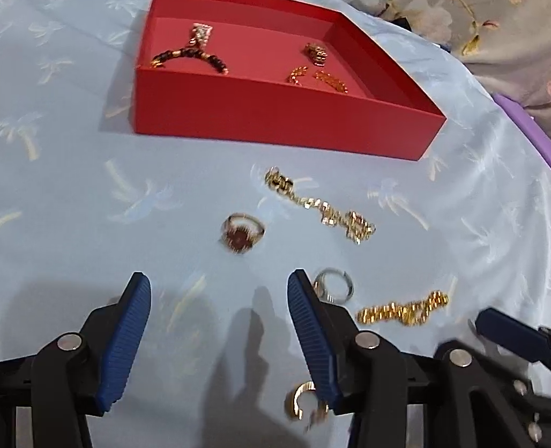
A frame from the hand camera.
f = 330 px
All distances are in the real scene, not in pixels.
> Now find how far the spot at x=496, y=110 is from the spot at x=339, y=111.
49.4 centimetres
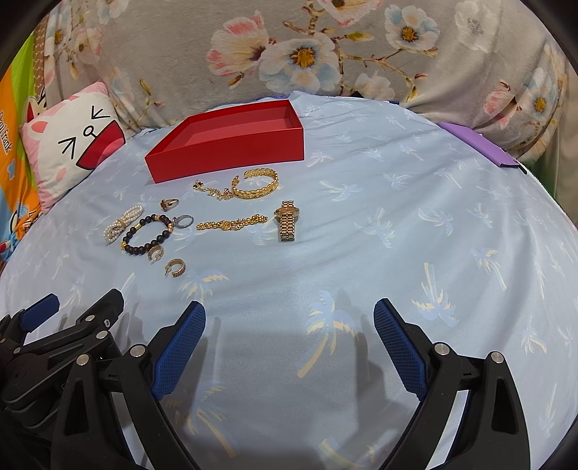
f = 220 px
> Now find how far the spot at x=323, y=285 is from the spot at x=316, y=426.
9.7 centimetres
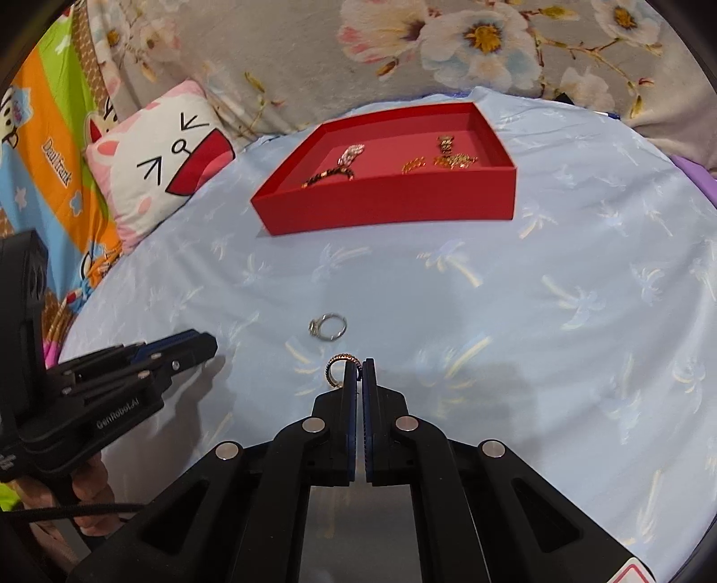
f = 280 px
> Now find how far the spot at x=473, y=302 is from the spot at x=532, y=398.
7.1 centimetres
